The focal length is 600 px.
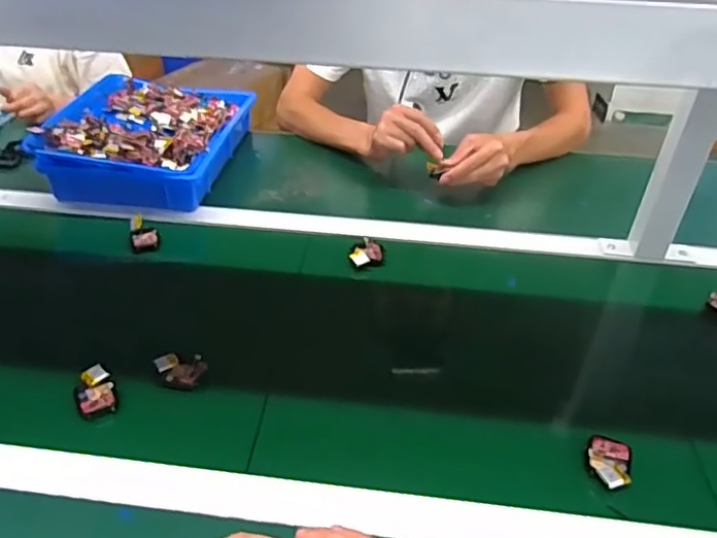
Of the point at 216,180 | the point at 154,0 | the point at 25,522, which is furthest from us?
the point at 216,180

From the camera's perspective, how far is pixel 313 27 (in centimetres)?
30.6

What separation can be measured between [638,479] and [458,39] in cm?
42.8

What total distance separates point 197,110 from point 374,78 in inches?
12.85

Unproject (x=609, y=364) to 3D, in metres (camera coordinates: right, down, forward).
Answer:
(0.375, 0.143, 0.922)

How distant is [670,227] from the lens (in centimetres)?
77.5

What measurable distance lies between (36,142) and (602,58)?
77.0cm

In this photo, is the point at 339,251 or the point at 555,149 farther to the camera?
the point at 555,149

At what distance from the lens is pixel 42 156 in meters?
0.823

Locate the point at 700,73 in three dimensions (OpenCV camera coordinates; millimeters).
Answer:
(165, -95, 300)

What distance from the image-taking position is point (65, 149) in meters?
0.821

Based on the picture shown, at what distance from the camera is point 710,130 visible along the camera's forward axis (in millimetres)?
701

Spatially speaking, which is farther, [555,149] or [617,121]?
[617,121]

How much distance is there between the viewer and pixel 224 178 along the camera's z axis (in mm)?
949

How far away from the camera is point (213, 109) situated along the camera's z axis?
1.011 meters

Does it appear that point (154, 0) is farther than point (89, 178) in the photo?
No

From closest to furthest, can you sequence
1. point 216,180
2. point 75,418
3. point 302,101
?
point 75,418 → point 216,180 → point 302,101

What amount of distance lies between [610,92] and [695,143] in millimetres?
2077

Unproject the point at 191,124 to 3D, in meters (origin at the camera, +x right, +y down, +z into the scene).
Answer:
(-0.277, -0.239, 0.985)

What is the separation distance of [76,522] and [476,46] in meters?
0.457

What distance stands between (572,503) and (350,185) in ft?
1.914

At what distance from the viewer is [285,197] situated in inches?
34.89

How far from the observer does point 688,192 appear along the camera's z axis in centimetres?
74.5
